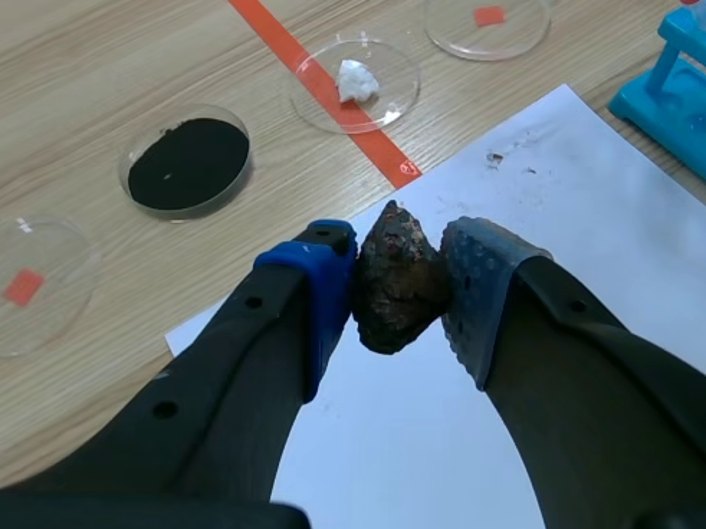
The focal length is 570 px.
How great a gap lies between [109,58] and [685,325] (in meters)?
0.432

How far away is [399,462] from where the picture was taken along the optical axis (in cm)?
27.4

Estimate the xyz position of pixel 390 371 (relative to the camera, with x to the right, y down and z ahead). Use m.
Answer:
(0.019, 0.055, 0.295)

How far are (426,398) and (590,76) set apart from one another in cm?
24.7

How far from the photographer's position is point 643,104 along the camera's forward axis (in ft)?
1.126

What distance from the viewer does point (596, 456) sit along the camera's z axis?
92 millimetres

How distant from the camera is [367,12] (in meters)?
0.429

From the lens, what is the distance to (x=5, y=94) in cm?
42.3

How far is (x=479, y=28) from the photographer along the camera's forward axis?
1.339 feet

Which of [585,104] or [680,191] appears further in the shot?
[585,104]

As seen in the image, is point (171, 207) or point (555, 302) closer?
point (555, 302)

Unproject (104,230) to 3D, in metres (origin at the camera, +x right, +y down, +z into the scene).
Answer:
(-0.158, -0.022, 0.355)

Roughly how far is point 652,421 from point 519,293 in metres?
0.040

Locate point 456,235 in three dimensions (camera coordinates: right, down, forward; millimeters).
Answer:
(26, -7, 142)

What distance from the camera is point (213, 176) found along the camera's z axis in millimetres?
363

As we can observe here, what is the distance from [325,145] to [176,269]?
12.4 centimetres

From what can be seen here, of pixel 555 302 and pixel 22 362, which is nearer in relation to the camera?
pixel 555 302

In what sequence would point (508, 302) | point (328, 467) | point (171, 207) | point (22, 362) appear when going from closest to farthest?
point (508, 302) → point (328, 467) → point (22, 362) → point (171, 207)

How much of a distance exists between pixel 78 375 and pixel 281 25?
0.956 ft

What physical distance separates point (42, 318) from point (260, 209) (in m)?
0.143

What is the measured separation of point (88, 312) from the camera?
329 millimetres

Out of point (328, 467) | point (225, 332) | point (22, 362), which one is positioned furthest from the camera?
point (22, 362)

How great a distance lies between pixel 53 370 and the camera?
1.030 feet
